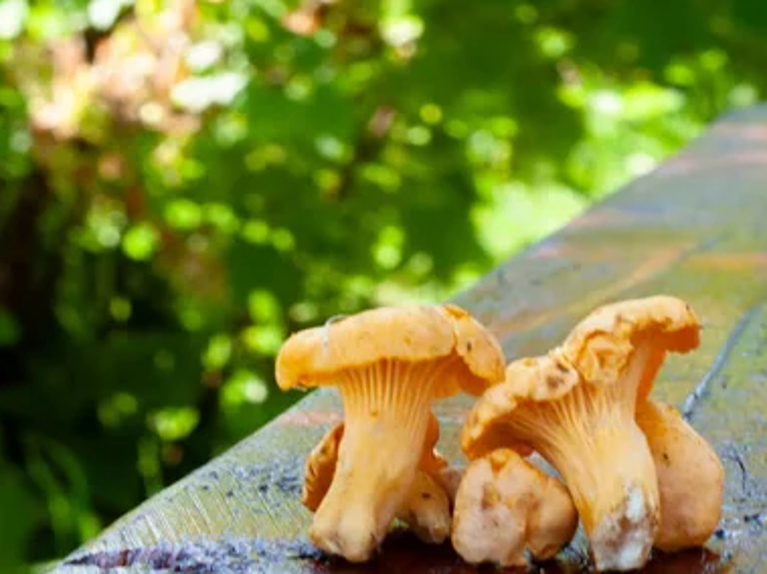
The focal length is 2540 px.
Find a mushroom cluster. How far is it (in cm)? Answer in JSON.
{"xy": [502, 433], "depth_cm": 56.8}
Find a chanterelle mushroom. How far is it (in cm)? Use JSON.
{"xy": [593, 419], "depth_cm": 55.9}
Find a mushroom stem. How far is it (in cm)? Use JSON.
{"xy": [375, 455], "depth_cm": 56.4}
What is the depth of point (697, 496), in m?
0.557
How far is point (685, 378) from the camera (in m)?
0.699
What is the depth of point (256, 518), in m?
0.587
